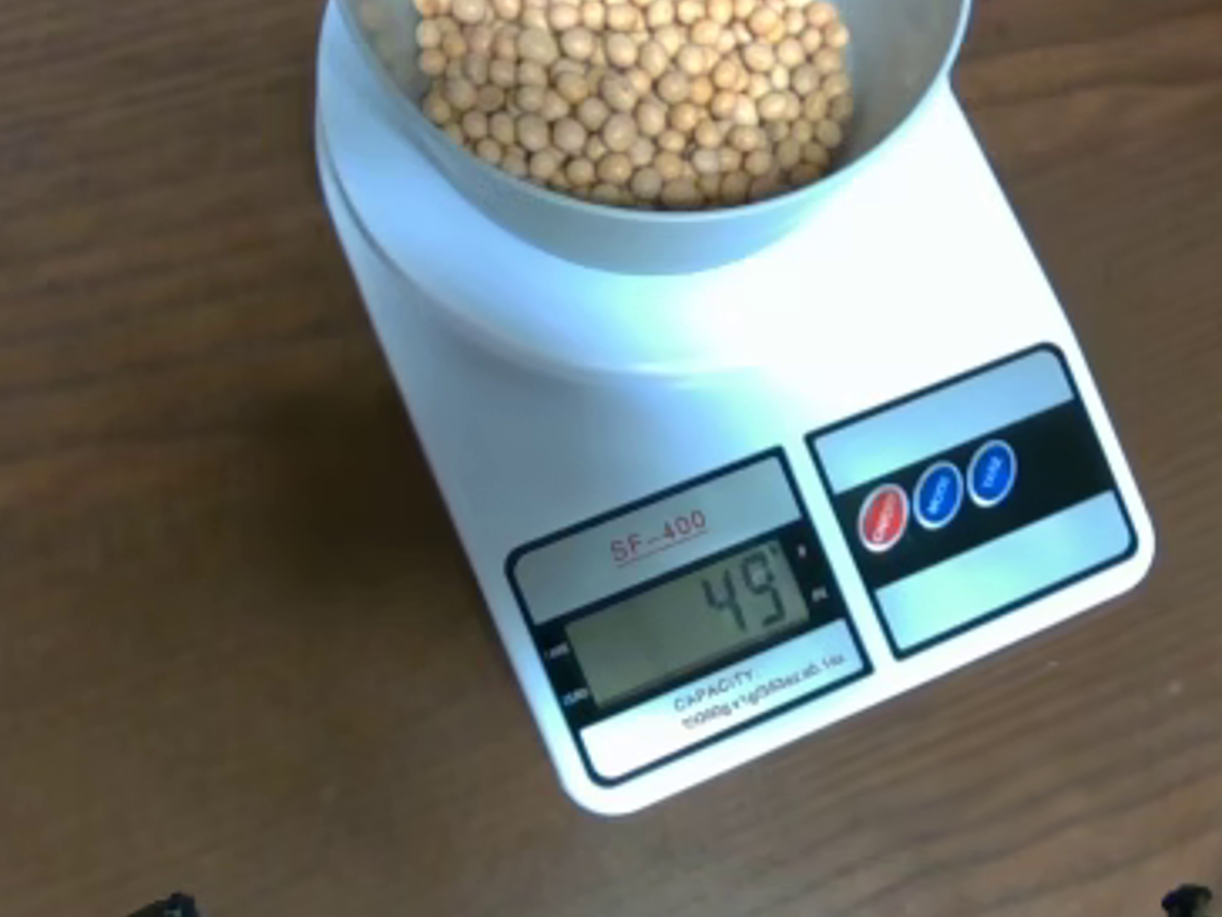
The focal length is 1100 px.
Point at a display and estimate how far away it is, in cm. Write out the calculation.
Pixel: (726, 606)
Opposite edges: (583, 669), (792, 577)
Apparent span = sqrt((792 - 583)^2 + (669 - 577)^2) = 228 px
Real span ≈ 5.1 cm
Distance = focal length * real span / apparent span = 1100 * 5.1 / 228 = 24.6 cm
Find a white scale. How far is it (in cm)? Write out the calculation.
Pixel: (777, 458)
Opposite edges: (420, 437), (1003, 194)
Apparent span = sqrt((1003 - 420)^2 + (437 - 194)^2) = 632 px
Real span ≈ 15.1 cm
Distance = focal length * real span / apparent span = 1100 * 15.1 / 632 = 26.3 cm
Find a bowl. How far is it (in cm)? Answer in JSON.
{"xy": [911, 62], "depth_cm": 21.4}
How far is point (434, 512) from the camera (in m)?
0.256
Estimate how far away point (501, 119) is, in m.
0.222
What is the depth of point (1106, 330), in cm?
28.7
